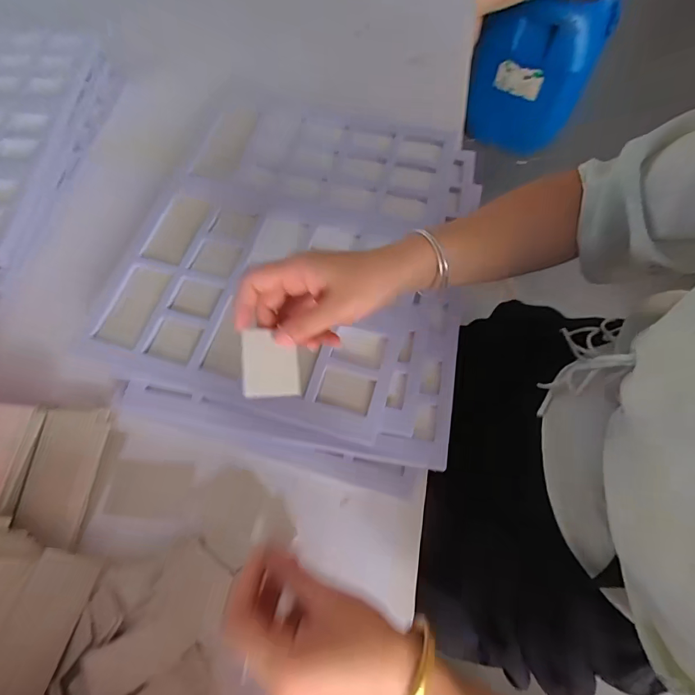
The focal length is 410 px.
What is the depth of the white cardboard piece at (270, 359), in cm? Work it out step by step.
Edge pixels: (268, 329), (268, 398)
True size: about 5.4 cm
Size in the image = 398 - 329 = 69 px
Distance = focal length * true size / size in the image = 410 * 5.4 / 69 = 32.1 cm
